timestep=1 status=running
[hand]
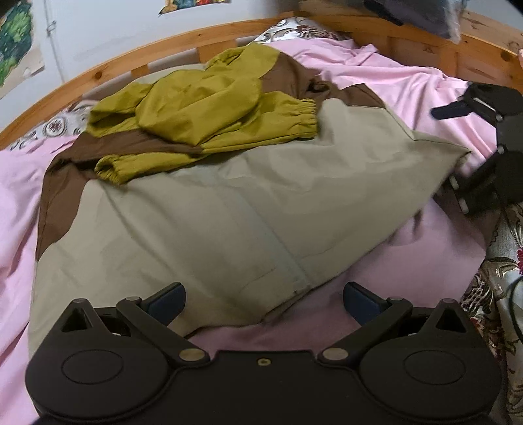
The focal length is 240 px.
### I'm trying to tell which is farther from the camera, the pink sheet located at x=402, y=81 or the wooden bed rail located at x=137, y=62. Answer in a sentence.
Checking the pink sheet located at x=402, y=81 against the wooden bed rail located at x=137, y=62, the farther from the camera turns out to be the wooden bed rail.

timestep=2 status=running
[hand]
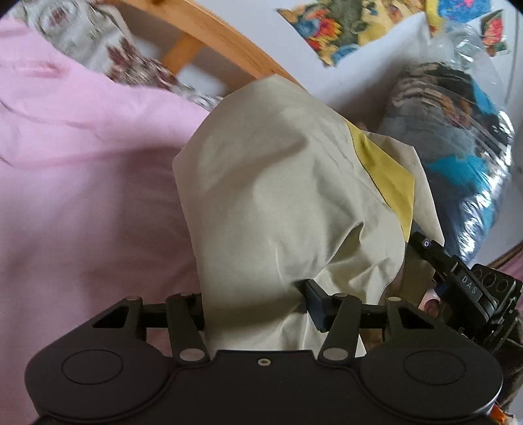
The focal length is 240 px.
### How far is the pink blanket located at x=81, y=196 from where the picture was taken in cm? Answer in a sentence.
The estimated depth of the pink blanket located at x=81, y=196 from the camera is 19.8 cm.

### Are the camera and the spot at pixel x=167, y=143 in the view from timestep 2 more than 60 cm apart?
no

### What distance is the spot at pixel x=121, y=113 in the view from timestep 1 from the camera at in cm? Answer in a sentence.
The spot at pixel x=121, y=113 in the view from timestep 1 is at a depth of 39.8 cm.

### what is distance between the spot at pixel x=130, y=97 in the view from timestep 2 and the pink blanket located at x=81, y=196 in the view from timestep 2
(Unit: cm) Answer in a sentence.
The straight-line distance between the spot at pixel x=130, y=97 in the view from timestep 2 and the pink blanket located at x=81, y=196 in the view from timestep 2 is 19.4 cm.

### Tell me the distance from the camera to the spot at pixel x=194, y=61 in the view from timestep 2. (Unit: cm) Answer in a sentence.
Along the camera's viewing axis, the spot at pixel x=194, y=61 in the view from timestep 2 is 38.7 cm out.

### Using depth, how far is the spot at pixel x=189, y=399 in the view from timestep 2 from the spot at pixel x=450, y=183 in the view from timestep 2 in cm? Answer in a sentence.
The spot at pixel x=189, y=399 in the view from timestep 2 and the spot at pixel x=450, y=183 in the view from timestep 2 sit about 59.6 cm from each other.

